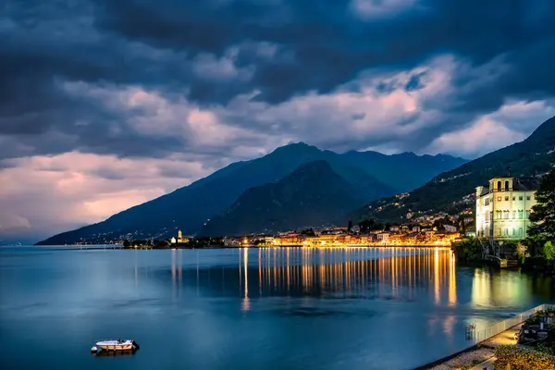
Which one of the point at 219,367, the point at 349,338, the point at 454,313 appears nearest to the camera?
the point at 219,367

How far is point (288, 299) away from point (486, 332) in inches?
1313

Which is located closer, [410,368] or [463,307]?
[410,368]

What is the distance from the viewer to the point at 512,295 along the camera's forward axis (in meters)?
60.9

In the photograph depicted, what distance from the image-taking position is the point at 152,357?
36844 mm

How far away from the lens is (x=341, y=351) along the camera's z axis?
124ft

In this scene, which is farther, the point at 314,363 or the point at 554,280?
the point at 554,280

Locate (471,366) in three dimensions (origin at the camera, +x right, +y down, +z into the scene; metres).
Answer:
(10.58, 9.92, 25.94)

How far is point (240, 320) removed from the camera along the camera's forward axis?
5172cm

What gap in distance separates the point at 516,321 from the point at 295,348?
56.8 feet

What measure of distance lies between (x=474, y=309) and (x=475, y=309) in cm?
10

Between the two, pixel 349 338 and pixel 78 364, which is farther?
pixel 349 338

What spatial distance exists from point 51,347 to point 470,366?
33683mm

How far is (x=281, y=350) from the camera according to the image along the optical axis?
127 feet

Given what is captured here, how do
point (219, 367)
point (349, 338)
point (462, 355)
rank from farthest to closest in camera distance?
point (349, 338), point (219, 367), point (462, 355)

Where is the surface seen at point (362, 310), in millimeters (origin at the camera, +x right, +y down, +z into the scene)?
(9953, 14740, 55875)

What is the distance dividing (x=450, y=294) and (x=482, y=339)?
3143 centimetres

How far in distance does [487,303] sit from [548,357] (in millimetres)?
36515

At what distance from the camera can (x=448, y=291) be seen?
2721 inches

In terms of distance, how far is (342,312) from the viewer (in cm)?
5488

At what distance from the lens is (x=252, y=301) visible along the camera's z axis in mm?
66500

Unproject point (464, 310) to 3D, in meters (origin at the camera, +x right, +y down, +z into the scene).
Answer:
(21.02, 14.06, 53.31)

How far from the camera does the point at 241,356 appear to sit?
37438 mm
